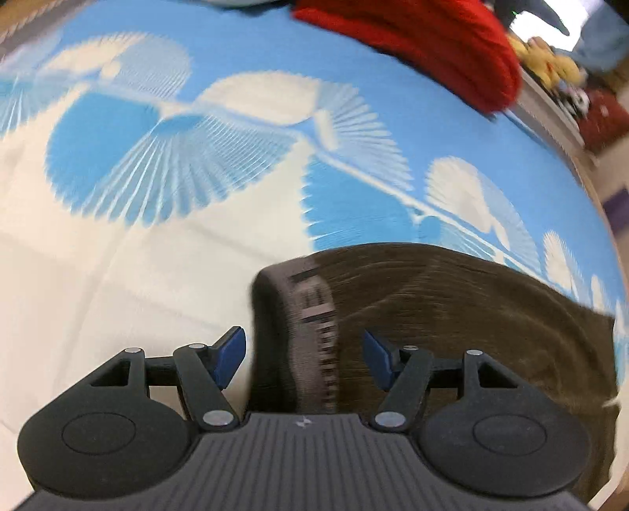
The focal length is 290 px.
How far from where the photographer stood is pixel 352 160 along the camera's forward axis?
30.3 centimetres

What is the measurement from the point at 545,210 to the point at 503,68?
1.093 feet

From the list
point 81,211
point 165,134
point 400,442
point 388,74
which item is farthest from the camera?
point 388,74

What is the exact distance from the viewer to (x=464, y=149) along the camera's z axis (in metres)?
0.43

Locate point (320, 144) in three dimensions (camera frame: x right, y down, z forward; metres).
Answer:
(0.012, -0.129, 0.295)

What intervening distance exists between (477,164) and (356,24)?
0.38 metres

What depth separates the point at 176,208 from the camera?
0.21 metres

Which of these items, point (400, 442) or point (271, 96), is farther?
point (271, 96)

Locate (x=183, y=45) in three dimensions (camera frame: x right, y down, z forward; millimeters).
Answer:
(-183, -318, 305)

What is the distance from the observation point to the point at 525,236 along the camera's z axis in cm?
39.5

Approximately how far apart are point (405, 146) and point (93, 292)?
0.38m

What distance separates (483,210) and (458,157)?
3.92 inches

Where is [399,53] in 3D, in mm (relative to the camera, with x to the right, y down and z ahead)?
(197, -459, 492)

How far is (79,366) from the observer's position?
0.14 metres

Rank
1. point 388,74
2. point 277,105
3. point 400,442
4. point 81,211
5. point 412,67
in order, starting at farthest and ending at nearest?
1. point 412,67
2. point 388,74
3. point 277,105
4. point 81,211
5. point 400,442

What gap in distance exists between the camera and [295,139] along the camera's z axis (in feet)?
0.94

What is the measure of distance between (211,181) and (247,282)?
9.5 cm

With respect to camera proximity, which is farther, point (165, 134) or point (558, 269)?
point (558, 269)

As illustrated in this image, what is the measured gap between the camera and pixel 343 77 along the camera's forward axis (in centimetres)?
38.4

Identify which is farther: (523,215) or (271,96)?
(523,215)

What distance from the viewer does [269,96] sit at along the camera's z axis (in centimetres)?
30.4

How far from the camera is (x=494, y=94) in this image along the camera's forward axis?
49.5 centimetres

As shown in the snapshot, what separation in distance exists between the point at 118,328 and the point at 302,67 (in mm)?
405
